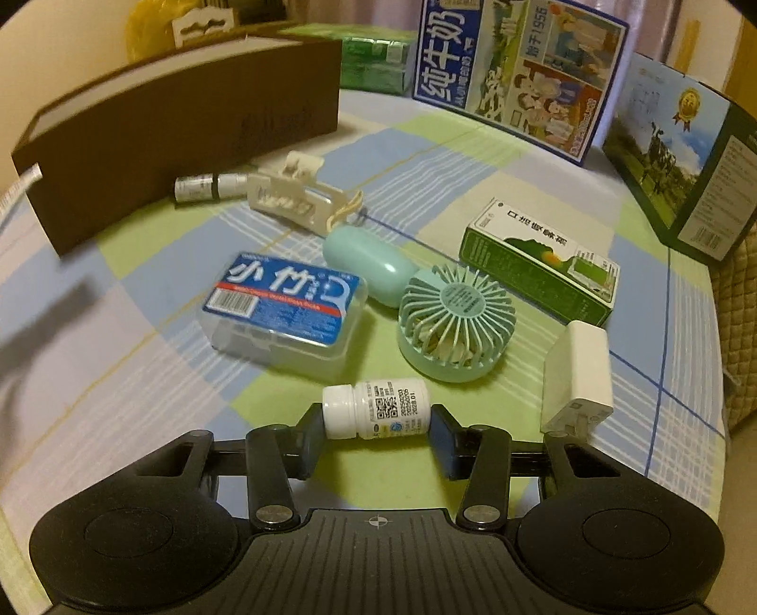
**Question:** Does the fan measure wider than 8 cm across?
**Answer:** No

**Question:** How far are the fan at (455,314) and the box at (529,69) from each other? Round it.
**Answer:** 40 cm

**Question:** How wide should I open the fingers to get around the small white bottle at (374,408)? Round it.
**Answer:** 2 cm

